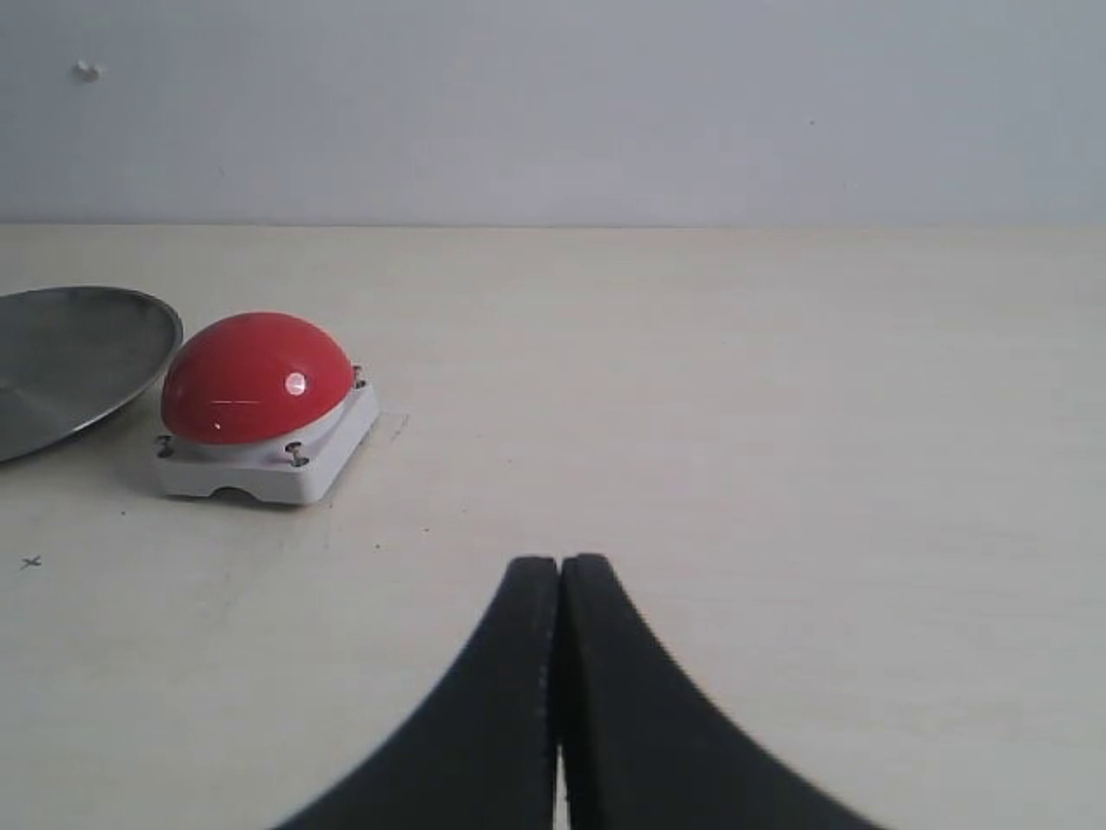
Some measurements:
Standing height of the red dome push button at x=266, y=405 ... 7.2 centimetres
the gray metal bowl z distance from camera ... 53.9 centimetres
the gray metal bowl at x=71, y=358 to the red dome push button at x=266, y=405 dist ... 22.4 centimetres
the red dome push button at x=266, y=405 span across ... 10.4 centimetres
